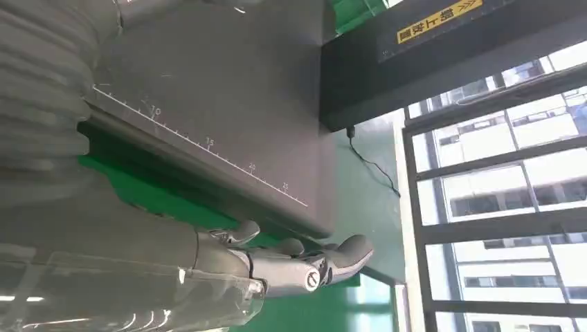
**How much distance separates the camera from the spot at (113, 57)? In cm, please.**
20.4 centimetres.

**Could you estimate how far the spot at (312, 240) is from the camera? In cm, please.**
38.7 centimetres.

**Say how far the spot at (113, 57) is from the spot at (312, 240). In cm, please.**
29.0 centimetres.

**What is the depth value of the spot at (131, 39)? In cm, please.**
21.7 centimetres.

